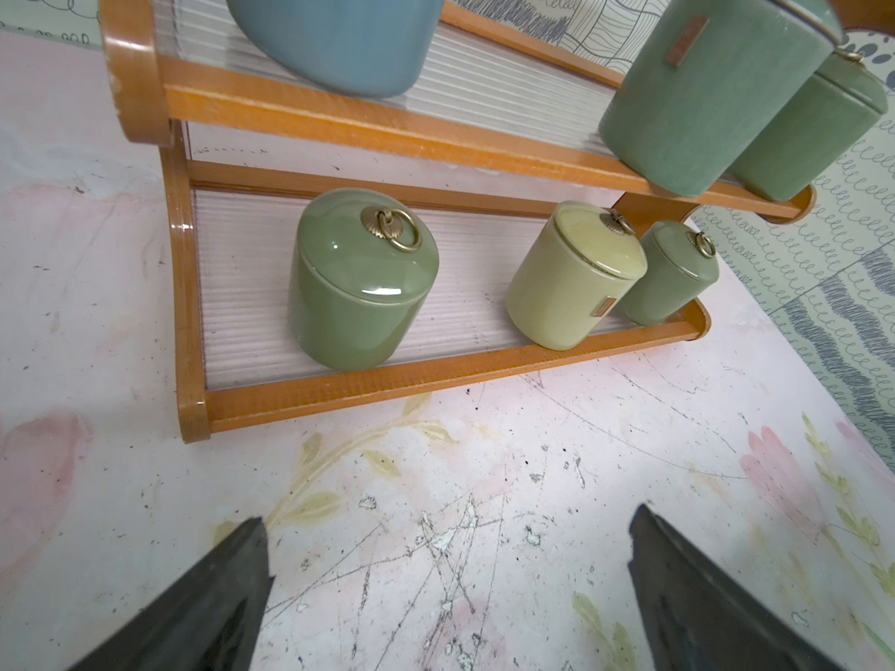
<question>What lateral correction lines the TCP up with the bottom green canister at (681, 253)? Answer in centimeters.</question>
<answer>Approximately 20.5 cm to the right.</answer>
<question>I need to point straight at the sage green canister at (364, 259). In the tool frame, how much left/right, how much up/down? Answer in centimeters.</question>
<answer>It's 4.2 cm to the left and 3.4 cm up.</answer>
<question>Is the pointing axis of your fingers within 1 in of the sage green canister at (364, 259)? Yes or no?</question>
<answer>no</answer>
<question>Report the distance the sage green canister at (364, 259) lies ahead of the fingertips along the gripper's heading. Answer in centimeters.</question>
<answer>That'd be 11.1 cm.</answer>
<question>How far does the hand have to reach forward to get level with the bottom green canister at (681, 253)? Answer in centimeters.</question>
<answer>26.7 cm ahead.</answer>
